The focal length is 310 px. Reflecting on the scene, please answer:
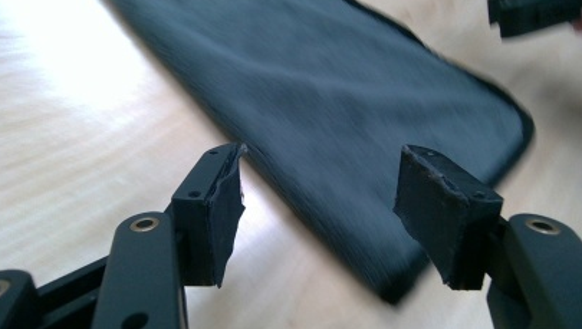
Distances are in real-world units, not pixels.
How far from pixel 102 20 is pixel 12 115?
0.090 metres

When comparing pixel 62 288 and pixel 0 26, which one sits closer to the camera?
pixel 62 288

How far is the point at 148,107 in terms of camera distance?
0.562ft

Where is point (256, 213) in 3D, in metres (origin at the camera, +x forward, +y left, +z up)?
(0.148, 0.016, -0.023)

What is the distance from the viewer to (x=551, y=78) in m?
0.286

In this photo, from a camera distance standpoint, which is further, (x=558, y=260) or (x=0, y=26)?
(x=0, y=26)

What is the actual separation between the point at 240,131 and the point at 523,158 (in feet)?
0.631

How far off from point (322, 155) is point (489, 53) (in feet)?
0.739

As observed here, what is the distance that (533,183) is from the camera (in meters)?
0.201

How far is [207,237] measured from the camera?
2.88 inches

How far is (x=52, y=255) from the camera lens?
12.0cm

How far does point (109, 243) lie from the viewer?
4.99 inches

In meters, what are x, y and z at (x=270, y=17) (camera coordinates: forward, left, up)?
(0.241, 0.016, 0.114)

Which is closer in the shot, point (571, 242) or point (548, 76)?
point (571, 242)

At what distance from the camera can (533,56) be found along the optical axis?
30.5cm

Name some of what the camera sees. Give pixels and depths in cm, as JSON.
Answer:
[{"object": "cloth", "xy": [344, 82], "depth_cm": 21.4}]

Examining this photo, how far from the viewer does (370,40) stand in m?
0.252

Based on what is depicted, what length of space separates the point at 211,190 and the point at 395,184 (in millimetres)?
125
